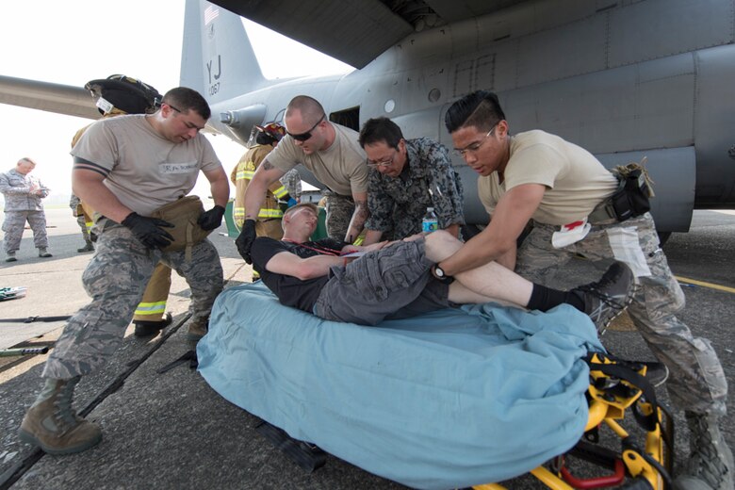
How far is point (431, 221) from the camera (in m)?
2.799
